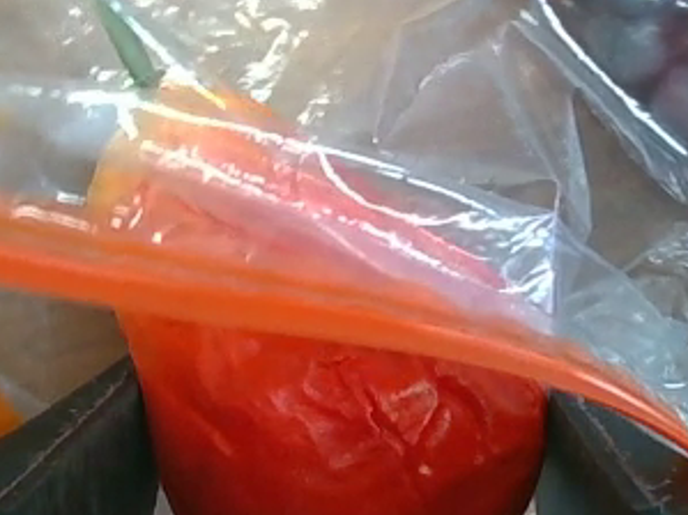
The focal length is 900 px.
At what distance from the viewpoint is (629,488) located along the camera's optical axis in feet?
0.297

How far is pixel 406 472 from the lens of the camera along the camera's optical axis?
11.2 centimetres

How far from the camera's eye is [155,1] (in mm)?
175

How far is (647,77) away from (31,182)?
0.444 feet

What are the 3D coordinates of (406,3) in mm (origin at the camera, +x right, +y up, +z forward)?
(13, 54, 189)

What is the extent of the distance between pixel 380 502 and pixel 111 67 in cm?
10.3

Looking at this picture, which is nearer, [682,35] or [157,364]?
[157,364]

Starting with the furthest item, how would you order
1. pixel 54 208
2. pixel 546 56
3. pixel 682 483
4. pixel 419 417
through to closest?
pixel 546 56, pixel 54 208, pixel 419 417, pixel 682 483

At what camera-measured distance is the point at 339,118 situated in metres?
0.187

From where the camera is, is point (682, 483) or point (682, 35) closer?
point (682, 483)

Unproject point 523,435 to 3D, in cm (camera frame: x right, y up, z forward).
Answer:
(2.4, -2.4, 11.9)

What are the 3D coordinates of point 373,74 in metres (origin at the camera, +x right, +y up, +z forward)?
(0.006, 0.038, 0.188)

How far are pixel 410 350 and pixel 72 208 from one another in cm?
8.7

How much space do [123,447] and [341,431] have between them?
32 millimetres

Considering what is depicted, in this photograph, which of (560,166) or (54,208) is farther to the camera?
(560,166)

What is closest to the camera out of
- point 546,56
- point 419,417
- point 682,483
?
point 682,483

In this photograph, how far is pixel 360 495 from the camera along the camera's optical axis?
0.367ft

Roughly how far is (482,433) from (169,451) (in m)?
0.043

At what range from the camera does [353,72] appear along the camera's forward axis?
7.35 inches

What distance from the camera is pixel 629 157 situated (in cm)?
20.4

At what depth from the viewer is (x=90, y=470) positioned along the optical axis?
0.110 metres

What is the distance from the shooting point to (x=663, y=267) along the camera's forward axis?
20.8 centimetres
